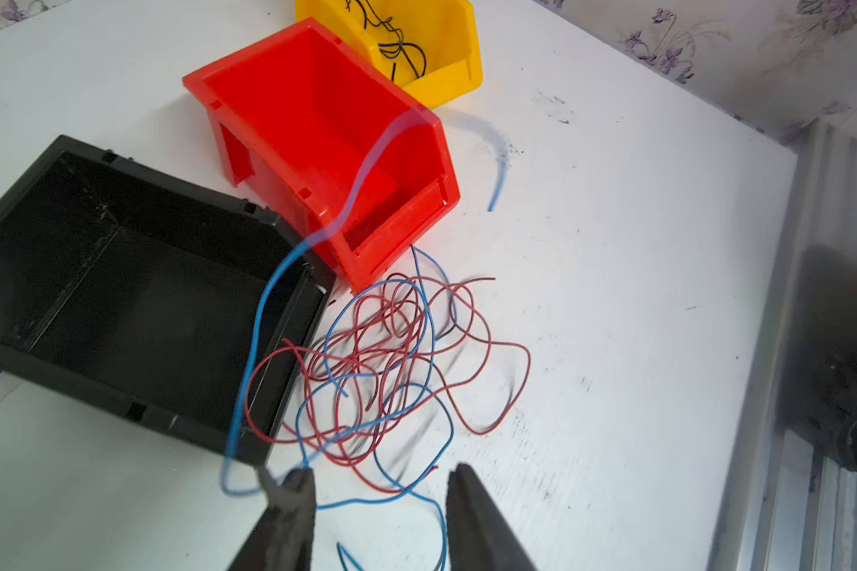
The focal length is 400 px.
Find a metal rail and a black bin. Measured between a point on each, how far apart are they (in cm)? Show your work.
Metal rail: at (829, 340), depth ≈ 33.9 cm
Black bin: at (99, 272), depth ≈ 27.7 cm
Difference across the image ≈ 58.2 cm
Depth difference = 33.9 - 27.7 = 6.2 cm
Total distance = √(difference across the image² + depth difference²) = √(58.2² + 6.2²) = 58.5 cm
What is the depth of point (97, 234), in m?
0.28
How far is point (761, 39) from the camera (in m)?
0.50
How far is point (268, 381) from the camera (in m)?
0.23
